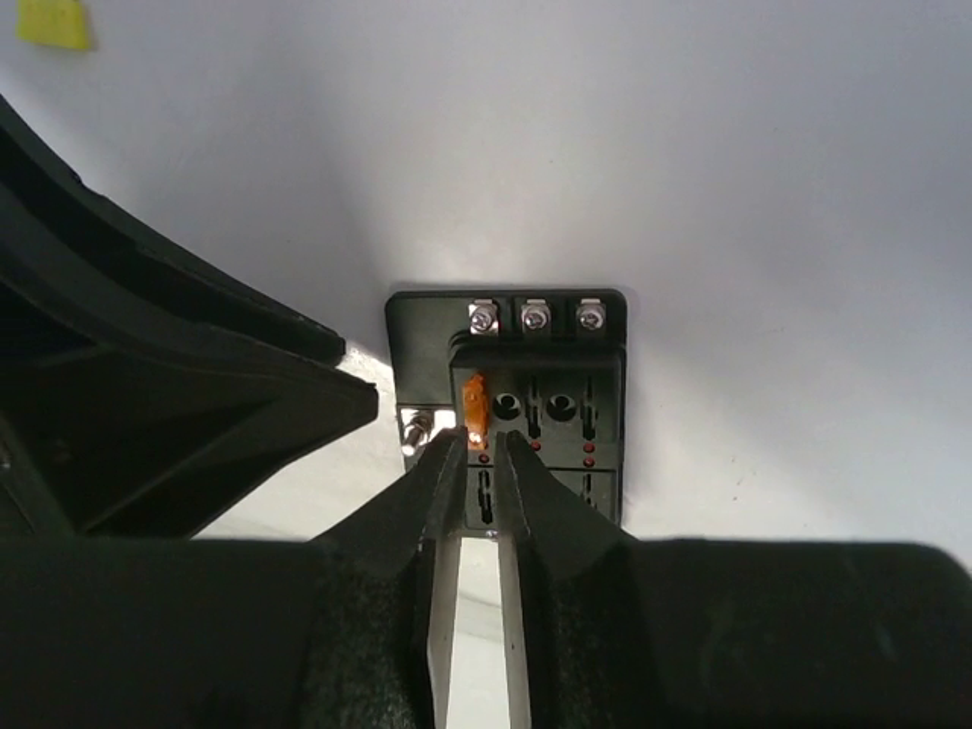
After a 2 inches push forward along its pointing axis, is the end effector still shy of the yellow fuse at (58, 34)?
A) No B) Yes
B
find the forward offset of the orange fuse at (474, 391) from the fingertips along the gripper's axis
0.7 inches.
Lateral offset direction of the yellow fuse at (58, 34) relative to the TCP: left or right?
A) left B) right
A
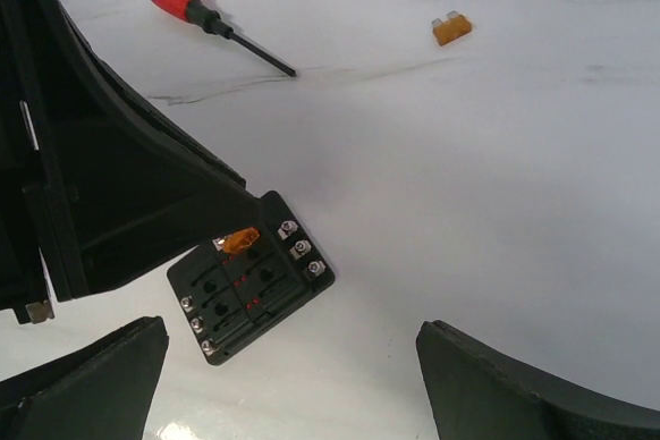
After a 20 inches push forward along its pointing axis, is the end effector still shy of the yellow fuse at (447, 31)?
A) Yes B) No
B
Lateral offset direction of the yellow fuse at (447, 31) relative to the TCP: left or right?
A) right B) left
A
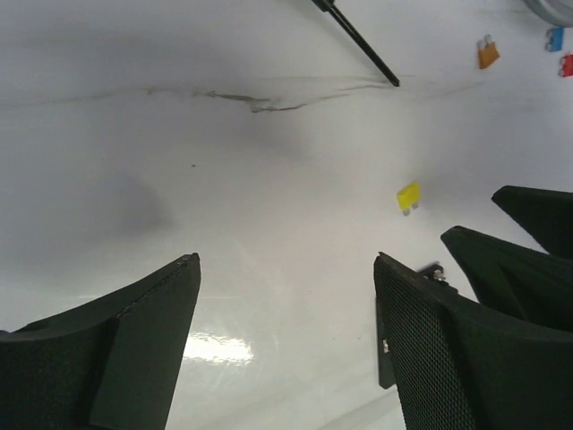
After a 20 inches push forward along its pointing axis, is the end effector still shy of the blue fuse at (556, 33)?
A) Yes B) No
B
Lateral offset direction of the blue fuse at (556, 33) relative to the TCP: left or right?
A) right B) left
A
